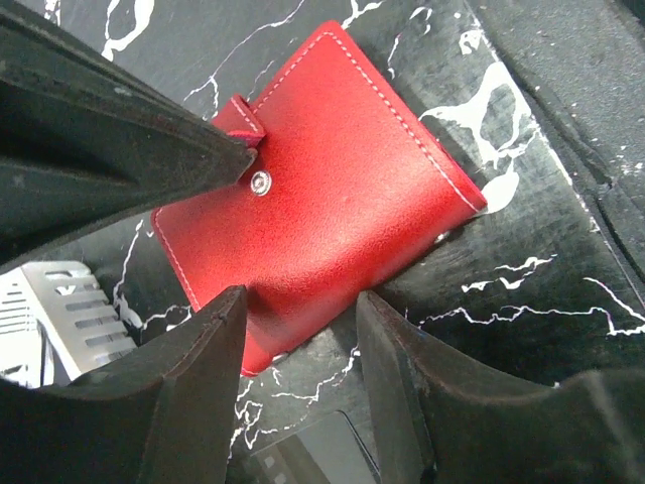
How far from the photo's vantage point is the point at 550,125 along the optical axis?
136mm

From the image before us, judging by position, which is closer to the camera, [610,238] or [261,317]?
[610,238]

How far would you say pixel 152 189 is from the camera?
130mm

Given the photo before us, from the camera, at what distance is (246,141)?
14.3 centimetres

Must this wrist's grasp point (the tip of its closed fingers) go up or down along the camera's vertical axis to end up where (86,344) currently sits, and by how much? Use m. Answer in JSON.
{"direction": "down", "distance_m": 0.024}

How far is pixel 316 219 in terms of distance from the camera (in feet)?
0.468

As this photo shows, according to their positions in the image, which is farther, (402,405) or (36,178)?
(36,178)

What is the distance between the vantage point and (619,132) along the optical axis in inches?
4.99

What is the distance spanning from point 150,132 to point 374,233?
7.1cm

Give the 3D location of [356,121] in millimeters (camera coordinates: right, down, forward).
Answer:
(10, -37, 135)

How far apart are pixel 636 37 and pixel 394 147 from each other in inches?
2.84

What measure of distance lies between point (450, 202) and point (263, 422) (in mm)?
117

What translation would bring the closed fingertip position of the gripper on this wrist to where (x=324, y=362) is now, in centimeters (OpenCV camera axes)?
(0.8, 2.6, 1.3)

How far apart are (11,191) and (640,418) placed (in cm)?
13.1

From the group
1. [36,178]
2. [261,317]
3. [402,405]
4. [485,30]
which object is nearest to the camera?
[402,405]

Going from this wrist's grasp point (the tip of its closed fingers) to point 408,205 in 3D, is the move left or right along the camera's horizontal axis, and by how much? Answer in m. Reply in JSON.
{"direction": "right", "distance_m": 0.033}

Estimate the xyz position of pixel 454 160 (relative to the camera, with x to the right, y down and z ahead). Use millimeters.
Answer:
(38, -24, 129)

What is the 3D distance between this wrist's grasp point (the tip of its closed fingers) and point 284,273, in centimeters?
1.0

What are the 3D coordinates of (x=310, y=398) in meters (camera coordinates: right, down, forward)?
(-0.005, 0.060, 0.166)

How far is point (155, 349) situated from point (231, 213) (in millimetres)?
75

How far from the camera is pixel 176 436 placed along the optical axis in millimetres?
71

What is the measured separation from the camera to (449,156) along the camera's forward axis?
0.426 ft

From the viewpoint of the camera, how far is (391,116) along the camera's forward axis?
5.14 inches

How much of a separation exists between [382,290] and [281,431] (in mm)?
73

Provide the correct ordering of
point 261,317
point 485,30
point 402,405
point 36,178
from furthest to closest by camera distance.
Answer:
point 261,317
point 485,30
point 36,178
point 402,405

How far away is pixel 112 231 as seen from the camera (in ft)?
0.689

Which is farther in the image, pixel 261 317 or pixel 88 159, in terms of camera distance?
pixel 261 317
